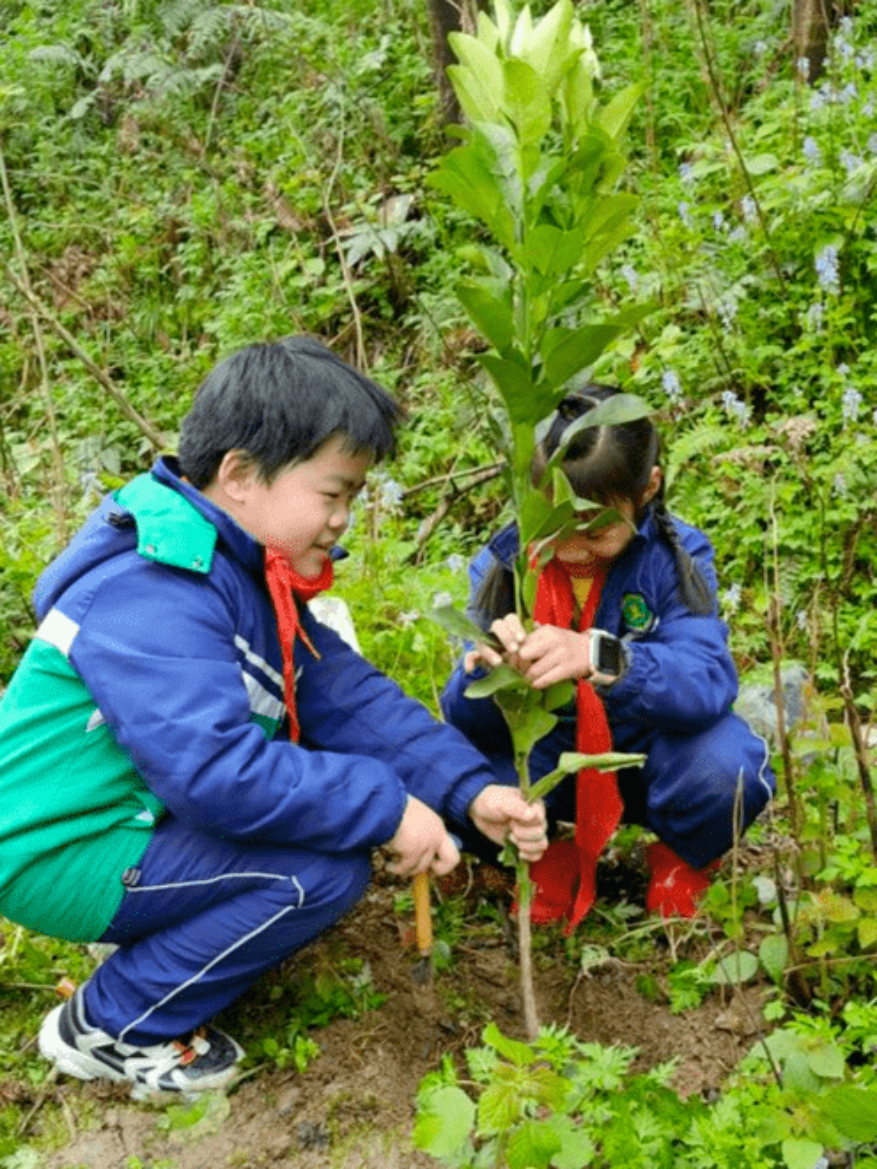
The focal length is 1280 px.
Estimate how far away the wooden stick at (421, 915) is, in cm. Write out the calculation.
Opposite edges: (420, 874), (425, 958)
Real span ≈ 17.1 cm
Span in pixels = sqrt((425 - 420)^2 + (958 - 874)^2) = 84 px
Distance from the camera = focal length * real span / span in pixels = 1280 * 17.1 / 84 = 260.6 cm
